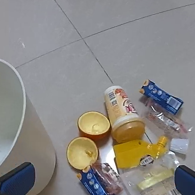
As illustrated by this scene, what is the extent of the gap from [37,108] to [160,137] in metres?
0.346

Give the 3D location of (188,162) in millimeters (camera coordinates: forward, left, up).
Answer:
(485, -226, -158)

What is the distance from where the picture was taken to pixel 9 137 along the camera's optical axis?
51.6cm

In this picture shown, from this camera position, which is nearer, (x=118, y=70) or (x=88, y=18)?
(x=118, y=70)

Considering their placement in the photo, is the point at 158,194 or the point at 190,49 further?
the point at 190,49

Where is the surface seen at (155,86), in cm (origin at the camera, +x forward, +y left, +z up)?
(56.0, -15.3, 3.1)

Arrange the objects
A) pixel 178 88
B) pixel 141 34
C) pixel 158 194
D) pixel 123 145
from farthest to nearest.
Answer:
pixel 141 34
pixel 178 88
pixel 123 145
pixel 158 194

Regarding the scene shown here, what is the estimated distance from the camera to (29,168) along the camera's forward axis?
0.386 ft

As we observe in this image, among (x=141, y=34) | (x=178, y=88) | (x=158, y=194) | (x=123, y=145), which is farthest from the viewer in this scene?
(x=141, y=34)

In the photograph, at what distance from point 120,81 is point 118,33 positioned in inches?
8.33

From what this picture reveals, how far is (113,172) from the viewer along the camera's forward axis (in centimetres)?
48.0

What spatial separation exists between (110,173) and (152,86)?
252 millimetres

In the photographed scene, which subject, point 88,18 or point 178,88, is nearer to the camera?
point 178,88

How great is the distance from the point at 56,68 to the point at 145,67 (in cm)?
27.4

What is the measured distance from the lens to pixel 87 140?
0.509 m

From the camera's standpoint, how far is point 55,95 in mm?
623

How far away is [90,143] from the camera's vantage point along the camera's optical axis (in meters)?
0.508

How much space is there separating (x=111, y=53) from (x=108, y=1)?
1.039ft

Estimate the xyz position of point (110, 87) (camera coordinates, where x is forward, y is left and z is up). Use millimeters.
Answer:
(569, -34, 25)

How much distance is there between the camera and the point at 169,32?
73.1 cm

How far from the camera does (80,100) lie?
1.988 ft

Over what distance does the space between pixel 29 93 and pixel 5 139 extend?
172mm

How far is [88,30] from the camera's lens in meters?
0.761
